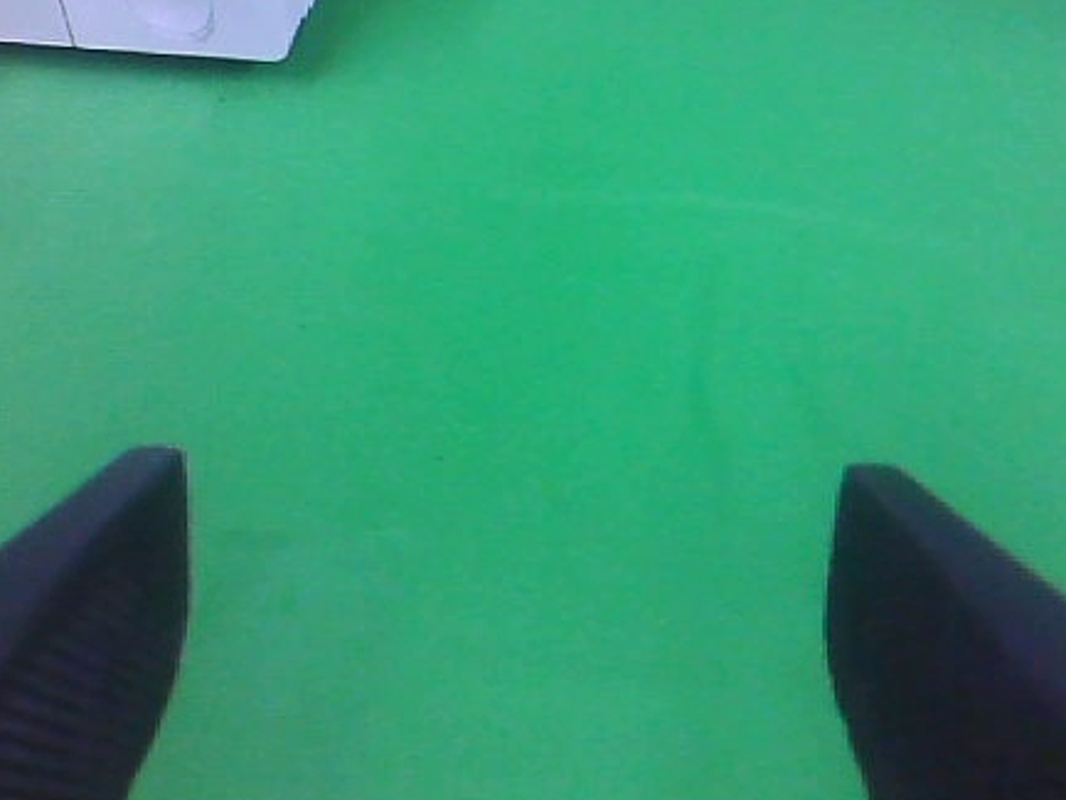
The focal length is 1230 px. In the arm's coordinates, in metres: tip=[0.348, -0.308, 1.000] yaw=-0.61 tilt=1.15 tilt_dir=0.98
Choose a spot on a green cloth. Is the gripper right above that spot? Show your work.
Green cloth: pixel (717, 166)
Spot straight below the gripper: below the picture
Offset right in the picture: about 0.080 m
Offset up in the picture: about 0.317 m
Picture right, in the arm's axes = (cos(yaw), sin(yaw)) = (cos(-0.61), sin(-0.61)) = (0.820, -0.573)
Picture up, in the arm's axes = (-sin(yaw), cos(yaw)) = (0.573, 0.820)
Move = offset right * picture right + offset up * picture up = 0.080 * (0.820, -0.573) + 0.317 * (0.573, 0.820) = (0.247, 0.214) m
Goal = tip + move = (0.348, -0.308) + (0.247, 0.214) = (0.595, -0.094) m
Distance to move = sqrt(0.247^2 + 0.214^2) = 0.327 m
Lined up (within 0.02 m)? 0.327 >= 0.02, so no
